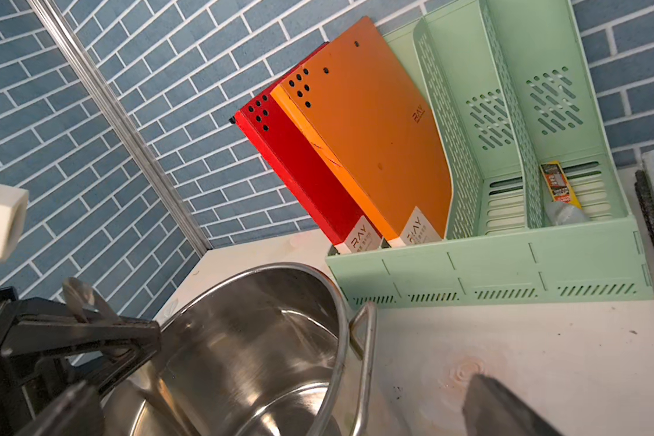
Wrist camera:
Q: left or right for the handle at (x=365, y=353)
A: right
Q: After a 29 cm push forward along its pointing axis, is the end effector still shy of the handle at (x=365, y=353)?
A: no
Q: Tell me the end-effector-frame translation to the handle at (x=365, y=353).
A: 6.1 cm to the right, 13.1 cm down and 12.5 cm forward
